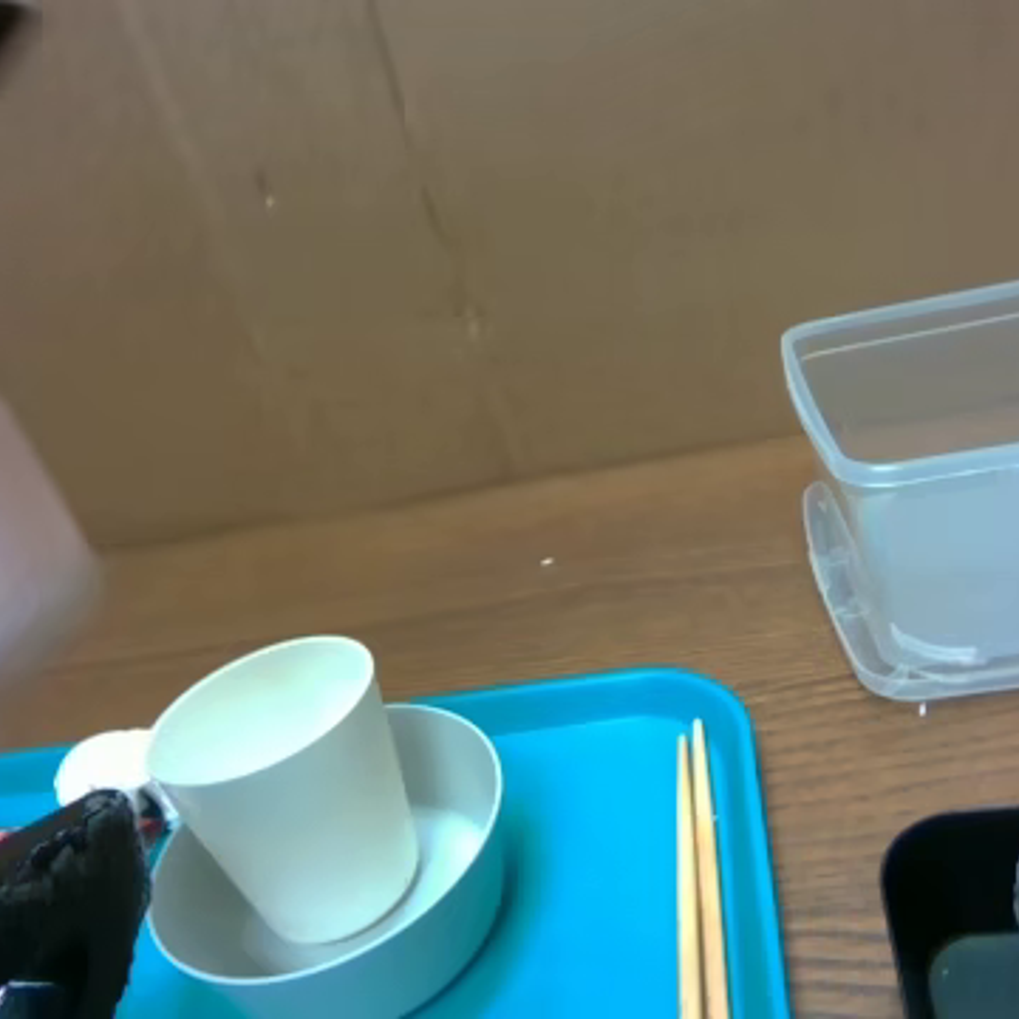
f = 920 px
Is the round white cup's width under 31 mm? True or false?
False

